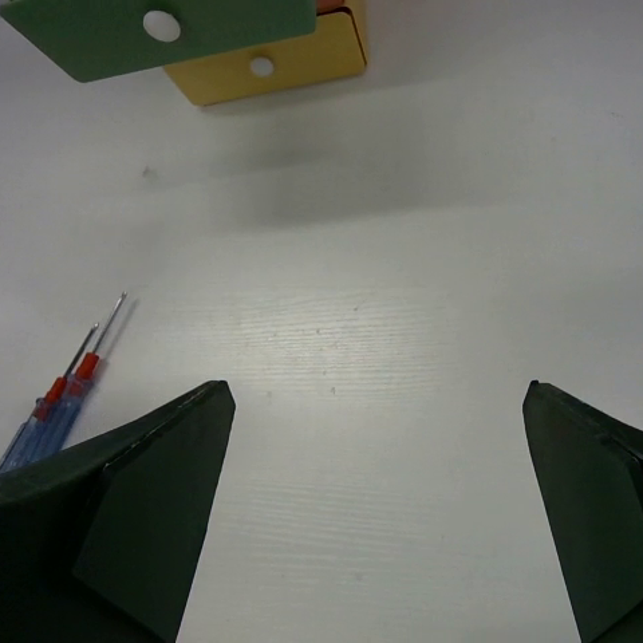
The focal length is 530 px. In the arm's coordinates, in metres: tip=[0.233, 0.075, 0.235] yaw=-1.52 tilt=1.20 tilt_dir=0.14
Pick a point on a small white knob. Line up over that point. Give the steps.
Small white knob: pixel (160, 26)
Spot straight below the gripper: (454, 459)
Gap right in the image ≈ -0.153 m
Gap up in the image ≈ 0.249 m
Image right, in the arm's axes = (cos(yaw), sin(yaw)) = (cos(-1.52), sin(-1.52)) = (0.051, -0.999)
Image up, in the arm's axes = (-sin(yaw), cos(yaw)) = (0.999, 0.051)
Move = gap right × image right + gap up × image up = -0.153 × (0.051, -0.999) + 0.249 × (0.999, 0.051) = (0.241, 0.166) m
New position = tip + move = (0.233, 0.075) + (0.241, 0.166) = (0.474, 0.241) m
Distance to move = √(0.241² + 0.166²) = 0.293 m
Lined up before the move (within 0.02 m)? 0.293 ≥ 0.02, so no
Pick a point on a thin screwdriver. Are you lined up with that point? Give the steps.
Thin screwdriver: pixel (28, 432)
Spot straight below the gripper: (454, 459)
Gap right in the image ≈ -0.354 m
Gap up in the image ≈ 0.027 m
Image right, in the arm's axes = (cos(yaw), sin(yaw)) = (cos(-1.52), sin(-1.52)) = (0.051, -0.999)
Image up, in the arm's axes = (-sin(yaw), cos(yaw)) = (0.999, 0.051)
Move = gap right × image right + gap up × image up = -0.354 × (0.051, -0.999) + 0.027 × (0.999, 0.051) = (0.009, 0.355) m
New position = tip + move = (0.233, 0.075) + (0.009, 0.355) = (0.242, 0.430) m
Distance to move = √(0.009² + 0.355²) = 0.355 m
Lined up (within 0.02 m)? 0.355 ≥ 0.02, so no
